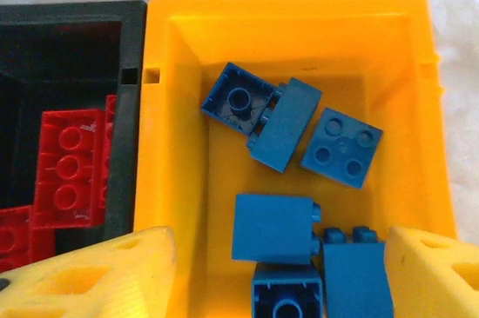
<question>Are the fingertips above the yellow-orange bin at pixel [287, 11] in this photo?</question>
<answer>no</answer>
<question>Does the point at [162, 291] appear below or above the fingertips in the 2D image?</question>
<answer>below</answer>
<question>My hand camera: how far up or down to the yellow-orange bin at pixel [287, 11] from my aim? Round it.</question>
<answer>up 0.05 m</answer>
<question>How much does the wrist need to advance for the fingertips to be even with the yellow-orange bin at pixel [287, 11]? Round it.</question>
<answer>0.08 m</answer>
